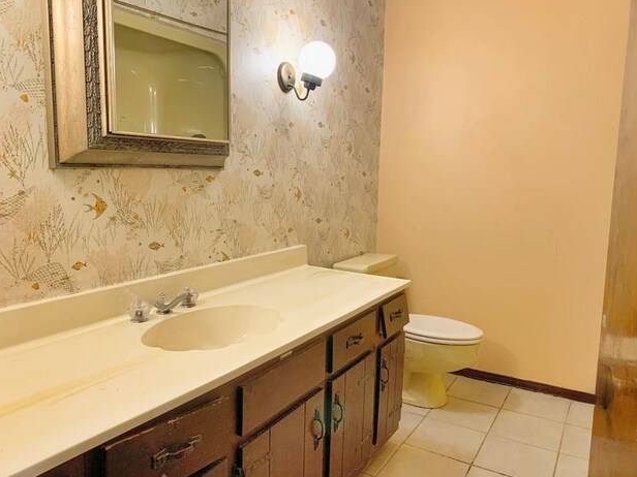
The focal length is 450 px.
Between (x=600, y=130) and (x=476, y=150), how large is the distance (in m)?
0.60

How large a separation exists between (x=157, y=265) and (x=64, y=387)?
600mm

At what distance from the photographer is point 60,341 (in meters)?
1.09

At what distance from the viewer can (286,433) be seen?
3.95 feet

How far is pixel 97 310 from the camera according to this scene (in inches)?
48.1

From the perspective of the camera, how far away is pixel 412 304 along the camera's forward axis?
9.39ft

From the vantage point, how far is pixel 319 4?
81.6 inches

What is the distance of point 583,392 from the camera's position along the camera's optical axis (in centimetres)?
243

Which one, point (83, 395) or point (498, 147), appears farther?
point (498, 147)

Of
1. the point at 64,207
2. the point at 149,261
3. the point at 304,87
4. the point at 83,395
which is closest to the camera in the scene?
the point at 83,395

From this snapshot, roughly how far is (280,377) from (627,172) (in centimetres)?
88

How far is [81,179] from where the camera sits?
1185 millimetres

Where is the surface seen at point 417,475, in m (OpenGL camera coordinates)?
(0.40, -0.97, -1.83)

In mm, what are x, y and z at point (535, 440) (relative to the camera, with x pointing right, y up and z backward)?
(1015, -946, -2093)

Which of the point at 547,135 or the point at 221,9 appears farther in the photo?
the point at 547,135

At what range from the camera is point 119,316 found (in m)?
1.27

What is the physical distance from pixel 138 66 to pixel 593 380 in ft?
8.51

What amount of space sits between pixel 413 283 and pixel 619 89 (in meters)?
1.50

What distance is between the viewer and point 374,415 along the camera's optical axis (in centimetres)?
173

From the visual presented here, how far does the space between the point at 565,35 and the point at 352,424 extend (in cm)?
216

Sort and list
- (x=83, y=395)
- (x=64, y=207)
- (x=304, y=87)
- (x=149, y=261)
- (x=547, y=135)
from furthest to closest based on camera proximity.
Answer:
1. (x=547, y=135)
2. (x=304, y=87)
3. (x=149, y=261)
4. (x=64, y=207)
5. (x=83, y=395)

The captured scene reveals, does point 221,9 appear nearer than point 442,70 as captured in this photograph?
Yes

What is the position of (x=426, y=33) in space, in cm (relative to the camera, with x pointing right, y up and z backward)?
(63, 120, -262)
